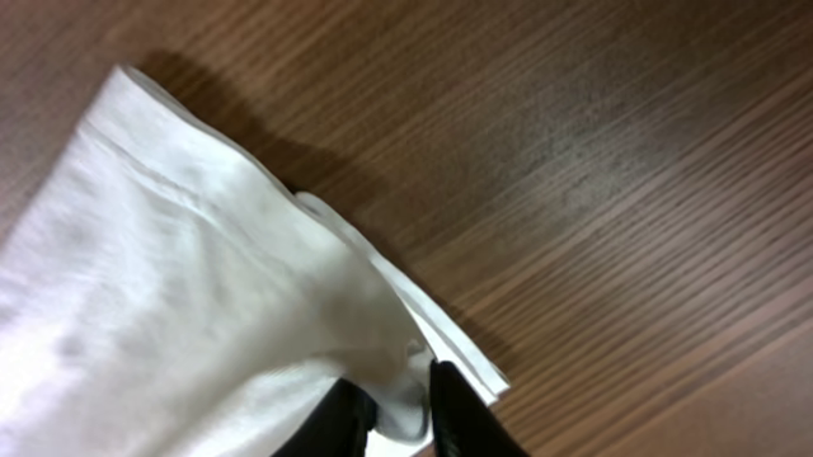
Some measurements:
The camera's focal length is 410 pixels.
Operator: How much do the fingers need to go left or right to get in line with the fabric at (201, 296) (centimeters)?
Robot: 7.6 centimeters to the left
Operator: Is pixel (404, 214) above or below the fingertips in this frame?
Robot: above
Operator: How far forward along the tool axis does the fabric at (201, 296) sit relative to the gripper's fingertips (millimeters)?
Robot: ~57 millimeters
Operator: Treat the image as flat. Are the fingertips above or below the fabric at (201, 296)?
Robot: below
